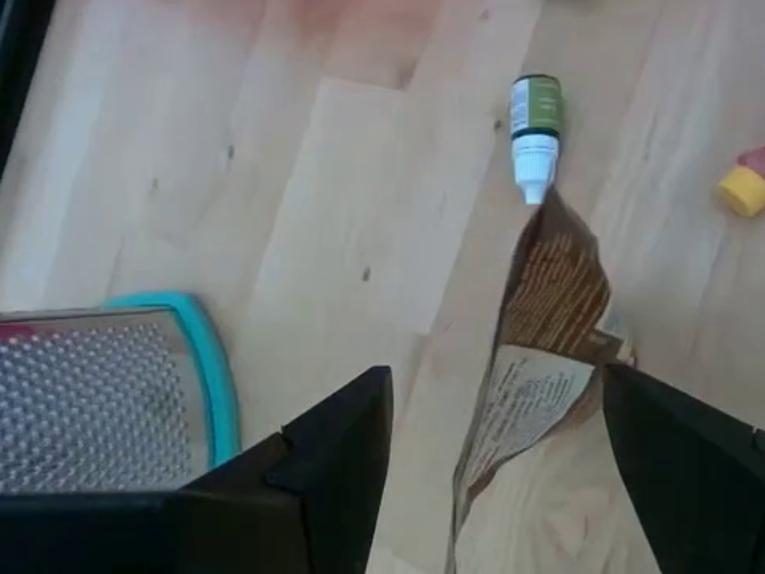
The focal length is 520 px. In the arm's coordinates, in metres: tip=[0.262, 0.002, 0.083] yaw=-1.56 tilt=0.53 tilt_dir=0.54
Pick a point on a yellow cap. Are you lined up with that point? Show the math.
Yellow cap: at (746, 192)
Spot straight below the gripper: (544, 364)
Offset right in the image ~ 0.070 m
Offset up in the image ~ 0.056 m
Image right, in the arm's axes = (cos(yaw), sin(yaw)) = (cos(-1.56), sin(-1.56)) = (0.011, -1.000)
Image up, in the arm's axes = (-sin(yaw), cos(yaw)) = (1.000, 0.011)
Move = offset right * image right + offset up * image up = 0.070 * (0.011, -1.000) + 0.056 * (1.000, 0.011) = (0.057, -0.069) m
New position = tip + move = (0.262, 0.002) + (0.057, -0.069) = (0.319, -0.067) m
Length of the move = sqrt(0.057**2 + (-0.069)**2) = 0.089 m
Lined up (within 0.02 m)? 0.089 >= 0.02, so no
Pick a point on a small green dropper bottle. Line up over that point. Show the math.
Small green dropper bottle: at (536, 117)
Spot straight below the gripper: (544, 364)
Offset right in the image ~ 0.002 m
Offset up in the image ~ 0.092 m
Image right, in the arm's axes = (cos(yaw), sin(yaw)) = (cos(-1.56), sin(-1.56)) = (0.011, -1.000)
Image up, in the arm's axes = (-sin(yaw), cos(yaw)) = (1.000, 0.011)
Move = offset right * image right + offset up * image up = 0.002 * (0.011, -1.000) + 0.092 * (1.000, 0.011) = (0.092, -0.001) m
New position = tip + move = (0.262, 0.002) + (0.092, -0.001) = (0.354, 0.001) m
Length of the move = sqrt(0.092**2 + (-0.001)**2) = 0.092 m
Lined up before the move (within 0.02 m)? 0.092 >= 0.02, so no
